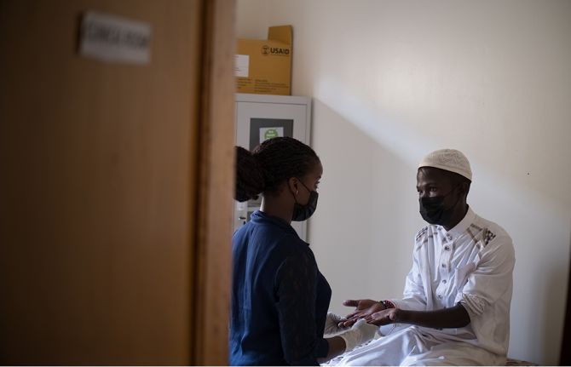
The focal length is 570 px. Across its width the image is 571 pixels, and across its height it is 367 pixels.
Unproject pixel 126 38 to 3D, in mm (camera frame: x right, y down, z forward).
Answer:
(-255, -232, 912)

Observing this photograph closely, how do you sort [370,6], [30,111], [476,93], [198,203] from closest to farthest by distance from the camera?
1. [30,111]
2. [198,203]
3. [476,93]
4. [370,6]

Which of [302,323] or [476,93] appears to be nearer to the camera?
[302,323]

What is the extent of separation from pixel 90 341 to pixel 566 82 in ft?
7.74

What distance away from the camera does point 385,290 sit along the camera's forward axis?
364cm

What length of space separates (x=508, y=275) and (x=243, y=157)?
122 centimetres

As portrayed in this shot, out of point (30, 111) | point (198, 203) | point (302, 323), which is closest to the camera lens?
point (30, 111)

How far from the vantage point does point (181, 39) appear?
39.0 inches

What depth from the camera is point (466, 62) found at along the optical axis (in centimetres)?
305

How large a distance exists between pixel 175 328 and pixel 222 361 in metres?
0.14

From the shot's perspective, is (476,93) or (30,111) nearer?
(30,111)

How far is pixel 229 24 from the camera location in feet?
3.45

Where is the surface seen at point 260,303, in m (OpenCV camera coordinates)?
(-0.08, 0.37, 1.77)

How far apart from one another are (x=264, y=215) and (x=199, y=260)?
0.91m

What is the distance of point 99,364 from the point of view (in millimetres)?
929

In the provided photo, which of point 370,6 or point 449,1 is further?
point 370,6

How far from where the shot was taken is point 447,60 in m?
3.18

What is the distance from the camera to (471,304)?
2.31 m

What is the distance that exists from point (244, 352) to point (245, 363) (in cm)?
3

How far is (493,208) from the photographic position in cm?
288

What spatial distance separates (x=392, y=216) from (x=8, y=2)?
3.03 metres

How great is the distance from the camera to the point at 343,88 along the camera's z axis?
4043 millimetres

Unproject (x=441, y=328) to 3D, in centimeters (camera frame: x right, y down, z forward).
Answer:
(64, 60, 234)
